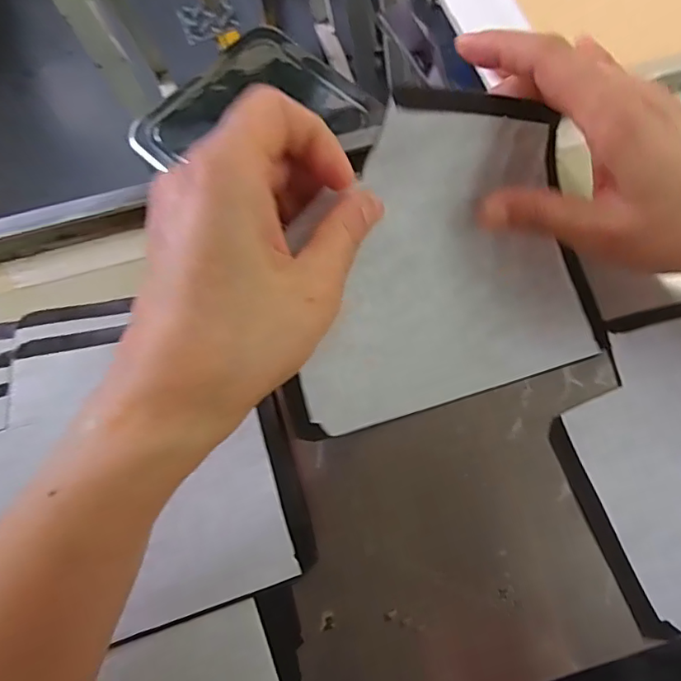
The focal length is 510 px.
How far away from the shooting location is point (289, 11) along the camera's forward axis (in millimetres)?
1745

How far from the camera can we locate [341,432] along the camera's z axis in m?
0.25

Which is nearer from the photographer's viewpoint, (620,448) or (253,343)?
(253,343)

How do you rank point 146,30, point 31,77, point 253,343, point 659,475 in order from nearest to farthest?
1. point 253,343
2. point 659,475
3. point 146,30
4. point 31,77

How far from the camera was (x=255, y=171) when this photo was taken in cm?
18.4

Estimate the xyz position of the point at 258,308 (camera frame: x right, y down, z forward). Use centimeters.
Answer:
(-2.4, -0.9, 17.4)

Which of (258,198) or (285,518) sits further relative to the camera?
(285,518)

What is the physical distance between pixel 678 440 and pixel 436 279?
0.481 ft

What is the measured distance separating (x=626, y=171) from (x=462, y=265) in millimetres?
86

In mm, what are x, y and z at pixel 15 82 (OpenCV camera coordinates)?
(-986, -781, 1966)

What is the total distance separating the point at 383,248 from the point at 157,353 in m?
0.12

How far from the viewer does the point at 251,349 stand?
172 millimetres

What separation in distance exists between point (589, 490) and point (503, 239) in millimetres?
137

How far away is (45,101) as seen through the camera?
2.01m

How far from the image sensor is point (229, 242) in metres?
0.17

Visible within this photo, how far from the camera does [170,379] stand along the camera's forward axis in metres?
0.17

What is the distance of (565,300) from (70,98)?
7.157 ft

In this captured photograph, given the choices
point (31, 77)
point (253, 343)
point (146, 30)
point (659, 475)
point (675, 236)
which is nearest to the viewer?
point (253, 343)

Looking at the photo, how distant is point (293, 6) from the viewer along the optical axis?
1738mm

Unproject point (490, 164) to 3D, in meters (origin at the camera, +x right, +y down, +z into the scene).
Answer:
(0.074, -0.084, 0.253)

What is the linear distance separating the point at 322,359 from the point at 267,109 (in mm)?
102

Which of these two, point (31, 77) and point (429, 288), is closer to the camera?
point (429, 288)

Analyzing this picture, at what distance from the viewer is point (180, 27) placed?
1372 millimetres
